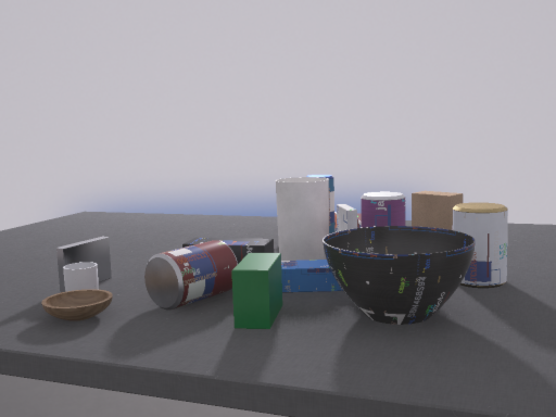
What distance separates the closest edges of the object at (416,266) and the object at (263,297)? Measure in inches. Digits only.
2.3
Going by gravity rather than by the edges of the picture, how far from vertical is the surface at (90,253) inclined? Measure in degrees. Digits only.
0
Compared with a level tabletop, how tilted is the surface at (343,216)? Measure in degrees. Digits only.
90
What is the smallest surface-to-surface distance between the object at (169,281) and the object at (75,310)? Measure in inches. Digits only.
1.8
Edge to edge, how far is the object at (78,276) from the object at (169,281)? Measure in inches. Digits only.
3.8
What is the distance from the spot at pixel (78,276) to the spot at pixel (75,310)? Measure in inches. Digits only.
5.0
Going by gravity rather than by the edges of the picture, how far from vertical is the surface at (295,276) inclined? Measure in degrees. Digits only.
0
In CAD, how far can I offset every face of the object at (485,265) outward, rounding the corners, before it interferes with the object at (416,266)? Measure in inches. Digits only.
2.8
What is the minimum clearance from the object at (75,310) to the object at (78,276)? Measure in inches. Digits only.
1.6
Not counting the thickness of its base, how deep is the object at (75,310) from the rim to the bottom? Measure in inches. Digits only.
0.9
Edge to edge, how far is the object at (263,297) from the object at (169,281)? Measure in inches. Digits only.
1.7
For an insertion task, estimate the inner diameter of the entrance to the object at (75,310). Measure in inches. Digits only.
3.0
